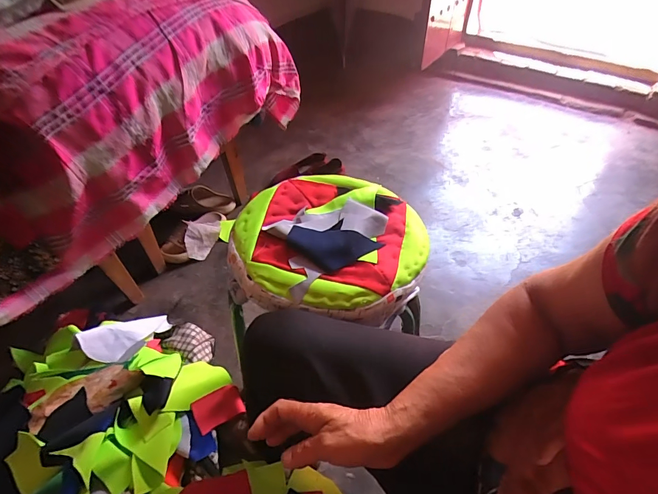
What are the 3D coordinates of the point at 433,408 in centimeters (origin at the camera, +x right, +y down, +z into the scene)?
(9.6, 14.7, 34.2)

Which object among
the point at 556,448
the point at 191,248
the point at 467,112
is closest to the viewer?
the point at 556,448

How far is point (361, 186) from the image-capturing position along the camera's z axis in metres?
0.644

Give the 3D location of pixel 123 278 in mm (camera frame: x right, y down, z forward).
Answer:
(-520, 79, 950)

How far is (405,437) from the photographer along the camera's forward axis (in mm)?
333

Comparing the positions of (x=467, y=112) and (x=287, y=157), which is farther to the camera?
(x=467, y=112)

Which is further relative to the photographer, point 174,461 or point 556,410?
point 174,461

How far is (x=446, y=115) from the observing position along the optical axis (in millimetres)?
1859

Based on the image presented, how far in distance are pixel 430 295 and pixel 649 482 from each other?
0.844 metres

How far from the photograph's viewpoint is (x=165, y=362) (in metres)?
0.773

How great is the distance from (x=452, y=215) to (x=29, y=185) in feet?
3.656

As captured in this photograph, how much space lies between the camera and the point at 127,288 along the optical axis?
0.979m

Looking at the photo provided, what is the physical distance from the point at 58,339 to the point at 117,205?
0.319 meters

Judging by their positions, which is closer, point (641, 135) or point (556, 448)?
point (556, 448)

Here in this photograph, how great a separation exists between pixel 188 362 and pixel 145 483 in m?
0.244

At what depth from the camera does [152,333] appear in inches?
33.26

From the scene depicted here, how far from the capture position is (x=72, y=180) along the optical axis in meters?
0.656

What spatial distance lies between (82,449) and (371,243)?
0.577 meters

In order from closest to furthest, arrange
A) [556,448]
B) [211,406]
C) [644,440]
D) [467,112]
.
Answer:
[644,440] < [556,448] < [211,406] < [467,112]

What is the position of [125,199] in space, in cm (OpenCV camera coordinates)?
(-40.4, -9.4, 74.5)

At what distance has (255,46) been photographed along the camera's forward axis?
89.9 cm

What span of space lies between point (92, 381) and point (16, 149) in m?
0.438

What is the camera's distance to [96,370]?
756 mm
